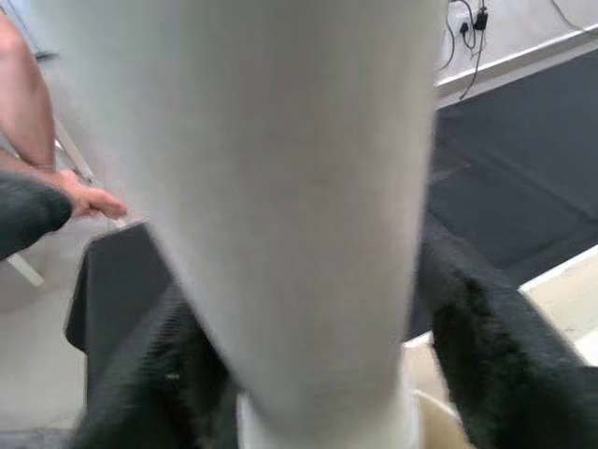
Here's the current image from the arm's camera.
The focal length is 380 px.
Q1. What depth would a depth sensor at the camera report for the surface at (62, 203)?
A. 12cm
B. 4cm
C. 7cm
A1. A. 12cm

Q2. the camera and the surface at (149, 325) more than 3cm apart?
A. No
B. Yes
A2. B. Yes

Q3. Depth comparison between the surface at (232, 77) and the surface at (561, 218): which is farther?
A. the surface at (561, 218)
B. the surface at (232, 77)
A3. A. the surface at (561, 218)

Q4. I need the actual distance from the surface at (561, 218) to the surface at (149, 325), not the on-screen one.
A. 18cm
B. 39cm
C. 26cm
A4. C. 26cm

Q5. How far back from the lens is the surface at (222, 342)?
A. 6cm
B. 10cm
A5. A. 6cm

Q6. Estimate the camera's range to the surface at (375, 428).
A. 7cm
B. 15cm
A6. A. 7cm

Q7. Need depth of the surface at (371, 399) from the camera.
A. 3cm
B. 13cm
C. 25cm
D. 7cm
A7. D. 7cm

